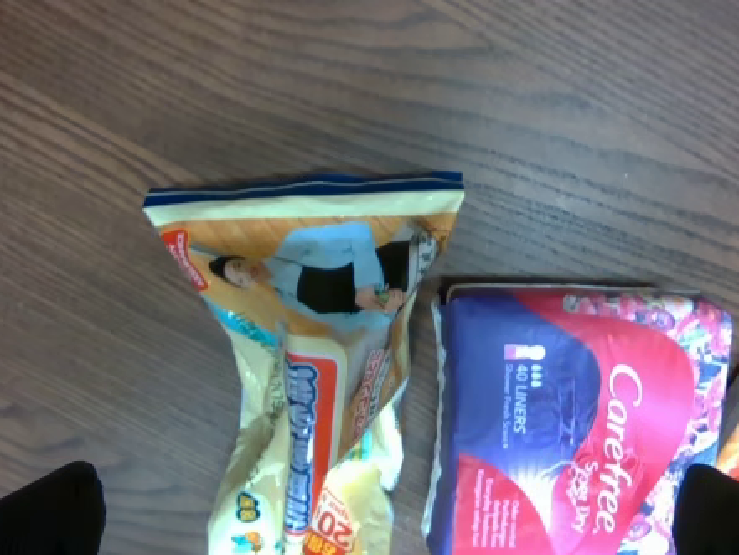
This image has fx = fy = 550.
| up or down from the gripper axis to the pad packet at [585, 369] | down |
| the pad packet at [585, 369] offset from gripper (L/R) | right 8.6 cm |
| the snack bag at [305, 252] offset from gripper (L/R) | left 2.9 cm |
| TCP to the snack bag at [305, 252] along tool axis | 13.5 cm |
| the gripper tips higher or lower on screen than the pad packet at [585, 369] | lower |
